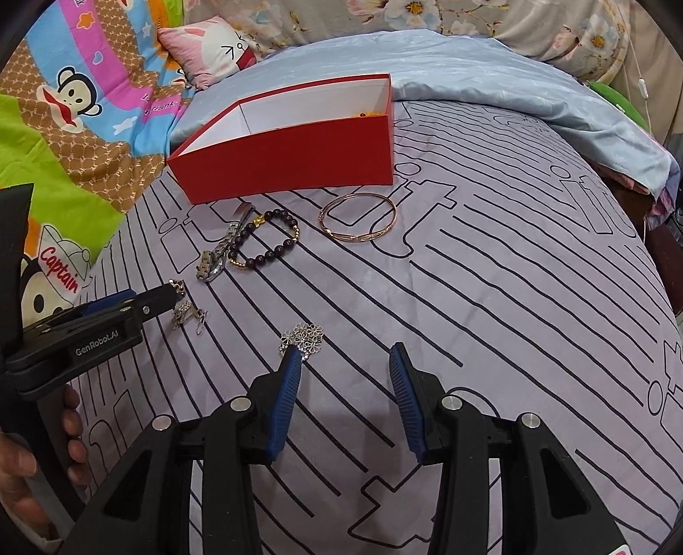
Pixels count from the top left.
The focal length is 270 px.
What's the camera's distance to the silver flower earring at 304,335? Estimated at 16.1 cm.
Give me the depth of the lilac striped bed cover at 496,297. Maybe 14.9 cm.
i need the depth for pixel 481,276 Depth: 16.0 cm.
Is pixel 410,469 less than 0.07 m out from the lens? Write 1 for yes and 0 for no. 0
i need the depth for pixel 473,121 29.2 cm, roughly.
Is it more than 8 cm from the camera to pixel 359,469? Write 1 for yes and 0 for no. 1
